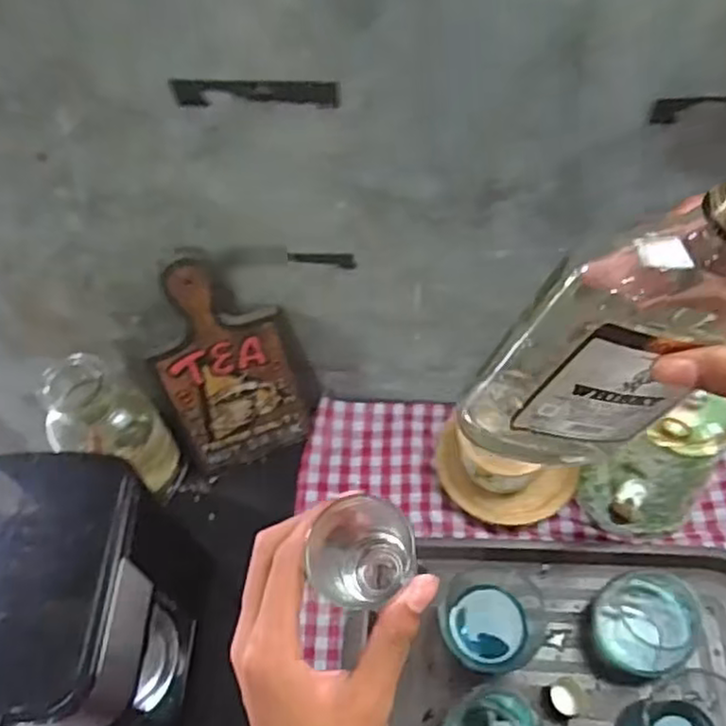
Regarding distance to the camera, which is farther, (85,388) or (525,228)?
(85,388)

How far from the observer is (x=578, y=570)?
0.740 m

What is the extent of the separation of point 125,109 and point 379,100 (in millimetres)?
197

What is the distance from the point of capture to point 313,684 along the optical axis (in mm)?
295

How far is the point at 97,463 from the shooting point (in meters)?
0.563

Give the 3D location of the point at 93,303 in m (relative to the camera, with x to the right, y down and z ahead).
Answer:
(-0.289, -0.063, 0.744)

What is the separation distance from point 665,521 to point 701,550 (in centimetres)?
6.8

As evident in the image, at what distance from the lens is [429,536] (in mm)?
766

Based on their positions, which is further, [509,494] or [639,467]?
[509,494]

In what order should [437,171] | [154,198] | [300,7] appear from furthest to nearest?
[154,198], [437,171], [300,7]

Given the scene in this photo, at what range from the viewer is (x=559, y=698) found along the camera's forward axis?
0.659 m

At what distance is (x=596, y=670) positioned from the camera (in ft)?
2.286

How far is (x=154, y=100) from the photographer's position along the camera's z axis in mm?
517

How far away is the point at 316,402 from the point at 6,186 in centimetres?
40.1

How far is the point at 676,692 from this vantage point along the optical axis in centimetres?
66.6

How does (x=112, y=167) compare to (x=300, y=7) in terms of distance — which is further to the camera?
(x=112, y=167)

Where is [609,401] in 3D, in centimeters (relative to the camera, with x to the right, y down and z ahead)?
(10.4, 1.6, 29.4)

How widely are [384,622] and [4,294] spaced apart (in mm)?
608

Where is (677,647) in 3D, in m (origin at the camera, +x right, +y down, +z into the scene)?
(0.294, 0.266, 0.650)

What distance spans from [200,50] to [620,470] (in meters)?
0.520

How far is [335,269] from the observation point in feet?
2.219

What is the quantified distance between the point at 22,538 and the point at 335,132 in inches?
15.21

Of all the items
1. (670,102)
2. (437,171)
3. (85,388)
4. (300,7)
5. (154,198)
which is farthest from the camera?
(85,388)
